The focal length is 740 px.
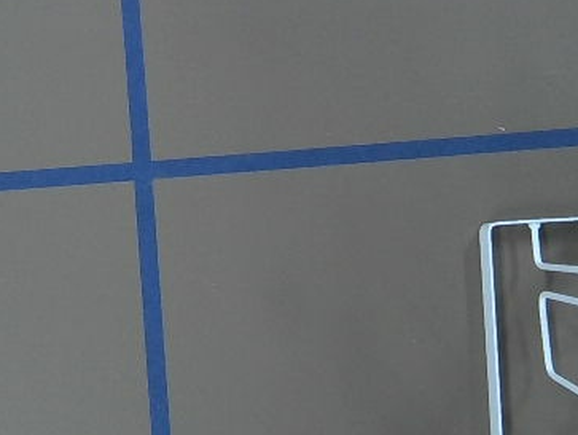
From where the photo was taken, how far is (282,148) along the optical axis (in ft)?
1.336

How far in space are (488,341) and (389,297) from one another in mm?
58

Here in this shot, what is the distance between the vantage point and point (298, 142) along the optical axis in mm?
408

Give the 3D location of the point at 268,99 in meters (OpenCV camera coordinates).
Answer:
(-0.012, -0.065, 0.408)

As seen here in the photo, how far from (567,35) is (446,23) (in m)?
0.068

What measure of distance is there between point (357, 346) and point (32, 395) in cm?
17.8

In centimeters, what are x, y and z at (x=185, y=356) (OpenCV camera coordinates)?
(-5.6, 7.5, 40.1)

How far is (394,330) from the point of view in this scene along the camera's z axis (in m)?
0.407

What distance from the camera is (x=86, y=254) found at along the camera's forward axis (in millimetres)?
400

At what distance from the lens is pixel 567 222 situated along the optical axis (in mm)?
412

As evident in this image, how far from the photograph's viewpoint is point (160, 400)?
1.312 feet

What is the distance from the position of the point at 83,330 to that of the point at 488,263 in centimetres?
22.2

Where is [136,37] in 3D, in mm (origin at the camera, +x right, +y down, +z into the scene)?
(-85, -100, 405)

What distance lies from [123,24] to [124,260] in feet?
0.430

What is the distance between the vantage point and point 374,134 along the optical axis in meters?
0.410

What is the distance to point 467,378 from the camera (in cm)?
40.8

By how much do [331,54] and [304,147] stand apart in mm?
54

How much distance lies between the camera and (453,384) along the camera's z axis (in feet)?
1.337
